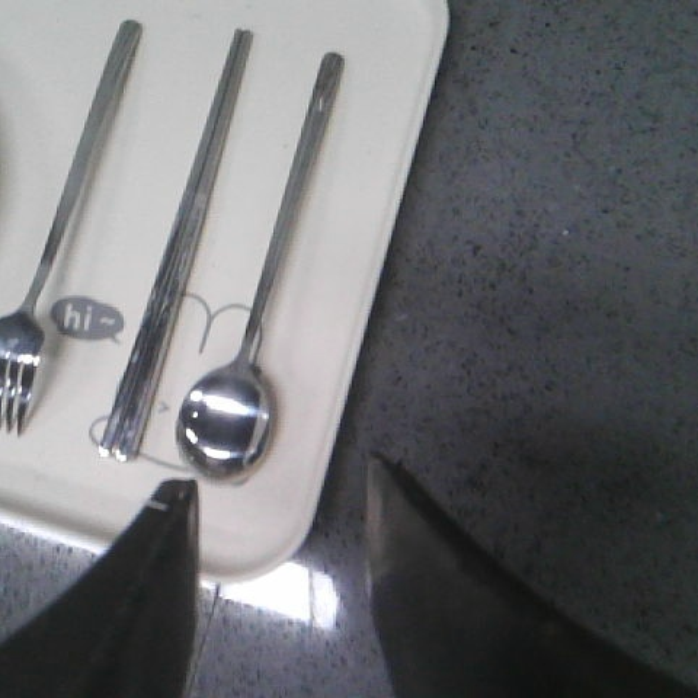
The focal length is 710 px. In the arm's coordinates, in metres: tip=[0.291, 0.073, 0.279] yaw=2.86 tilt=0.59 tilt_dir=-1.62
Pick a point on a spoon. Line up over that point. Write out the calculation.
Spoon: pixel (224, 418)
Going straight down, the gripper lands at: (355, 505)
Error right in the image: about -0.049 m
Error up in the image: about 0.034 m
Image right, in the arm's axes = (cos(yaw), sin(yaw)) = (cos(2.86), sin(2.86)) = (-0.961, 0.278)
Image up, in the arm's axes = (-sin(yaw), cos(yaw)) = (-0.278, -0.961)
Move = error right * image right + error up * image up = -0.049 * (-0.961, 0.278) + 0.034 * (-0.278, -0.961) = (0.038, -0.046) m
Target = tip + move = (0.291, 0.073) + (0.038, -0.046) = (0.329, 0.027) m
Length of the move = sqrt(0.038^2 + (-0.046)^2) = 0.060 m
Lined up before moving (within 0.02 m)? 0.060 >= 0.02, so no
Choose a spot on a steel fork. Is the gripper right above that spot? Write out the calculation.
Steel fork: pixel (10, 352)
Going straight down, the gripper lands at: (355, 505)
Error right in the image: about -0.135 m
Error up in the image: about 0.063 m
Image right, in the arm's axes = (cos(yaw), sin(yaw)) = (cos(2.86), sin(2.86)) = (-0.961, 0.278)
Image up, in the arm's axes = (-sin(yaw), cos(yaw)) = (-0.278, -0.961)
Move = error right * image right + error up * image up = -0.135 * (-0.961, 0.278) + 0.063 * (-0.278, -0.961) = (0.112, -0.098) m
Target = tip + move = (0.291, 0.073) + (0.112, -0.098) = (0.403, -0.025) m
Length of the move = sqrt(0.112^2 + (-0.098)^2) = 0.149 m
Lined up (within 0.02 m)? 0.149 >= 0.02, so no
